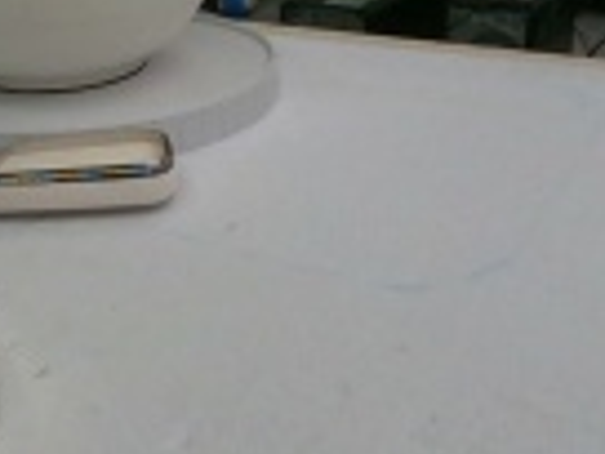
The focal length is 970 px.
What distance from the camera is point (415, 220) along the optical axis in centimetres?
30.3

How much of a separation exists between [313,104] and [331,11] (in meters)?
1.318

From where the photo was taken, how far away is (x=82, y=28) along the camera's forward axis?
1.128 ft

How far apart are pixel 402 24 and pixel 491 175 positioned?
1.466 metres

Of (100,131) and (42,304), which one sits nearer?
(42,304)

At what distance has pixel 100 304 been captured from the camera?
25.5 centimetres

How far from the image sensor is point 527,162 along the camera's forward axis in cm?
34.1

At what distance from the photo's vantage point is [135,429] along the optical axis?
8.26 inches

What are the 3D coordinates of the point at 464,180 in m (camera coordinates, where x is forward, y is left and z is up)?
(0.329, -0.049, 0.015)

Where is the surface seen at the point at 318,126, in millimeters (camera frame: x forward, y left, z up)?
(372, -5, 38)

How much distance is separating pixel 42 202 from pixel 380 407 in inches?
5.18

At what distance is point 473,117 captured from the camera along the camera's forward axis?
37.7 centimetres

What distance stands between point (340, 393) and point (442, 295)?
0.051m

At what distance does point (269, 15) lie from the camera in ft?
9.768

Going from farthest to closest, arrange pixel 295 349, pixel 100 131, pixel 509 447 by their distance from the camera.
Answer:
pixel 100 131 → pixel 295 349 → pixel 509 447

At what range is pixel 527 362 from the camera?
23.9cm

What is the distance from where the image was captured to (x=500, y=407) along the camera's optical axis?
22.3 cm

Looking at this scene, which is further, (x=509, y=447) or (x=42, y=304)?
(x=42, y=304)

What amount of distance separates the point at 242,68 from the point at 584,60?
0.143 metres

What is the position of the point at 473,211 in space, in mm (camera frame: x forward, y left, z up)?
(309, -49, 5)

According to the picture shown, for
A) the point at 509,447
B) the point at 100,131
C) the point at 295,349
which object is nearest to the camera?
the point at 509,447

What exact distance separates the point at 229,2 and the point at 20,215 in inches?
109.00

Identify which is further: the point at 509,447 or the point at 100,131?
the point at 100,131
